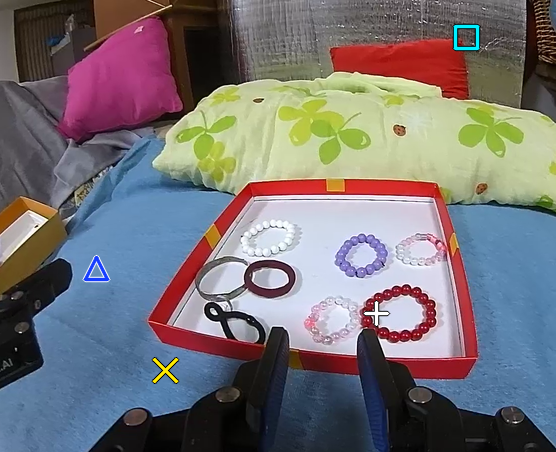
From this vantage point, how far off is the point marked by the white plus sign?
24.6 cm
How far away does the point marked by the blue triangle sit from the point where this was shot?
38.6 cm
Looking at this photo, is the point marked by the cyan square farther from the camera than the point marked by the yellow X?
yes
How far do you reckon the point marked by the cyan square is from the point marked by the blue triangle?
107.8 cm
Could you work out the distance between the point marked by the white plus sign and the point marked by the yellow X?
19.0 cm
